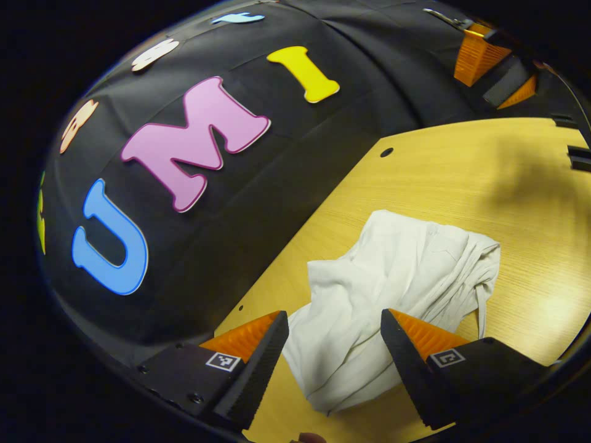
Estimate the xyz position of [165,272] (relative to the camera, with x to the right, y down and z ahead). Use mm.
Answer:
(-363, 151, 438)

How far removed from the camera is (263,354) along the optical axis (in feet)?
0.247

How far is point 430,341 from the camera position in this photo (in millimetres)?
65

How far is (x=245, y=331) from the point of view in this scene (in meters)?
0.098

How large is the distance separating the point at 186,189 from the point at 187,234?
127mm

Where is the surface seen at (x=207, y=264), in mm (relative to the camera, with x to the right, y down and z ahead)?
(-247, 132, 497)

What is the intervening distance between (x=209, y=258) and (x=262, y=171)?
0.302m

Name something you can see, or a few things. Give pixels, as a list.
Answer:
- light wood-grain counter (492, 184)

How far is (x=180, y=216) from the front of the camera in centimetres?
44.3

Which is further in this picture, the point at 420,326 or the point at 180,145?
the point at 180,145

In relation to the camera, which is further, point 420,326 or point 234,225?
point 234,225

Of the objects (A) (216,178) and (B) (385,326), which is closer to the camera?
(B) (385,326)

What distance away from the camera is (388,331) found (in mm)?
105

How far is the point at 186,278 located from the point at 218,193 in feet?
0.911

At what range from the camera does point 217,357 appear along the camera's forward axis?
0.197ft

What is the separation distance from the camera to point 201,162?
43.1 cm

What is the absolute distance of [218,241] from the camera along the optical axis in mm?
499

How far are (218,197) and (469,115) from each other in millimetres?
941
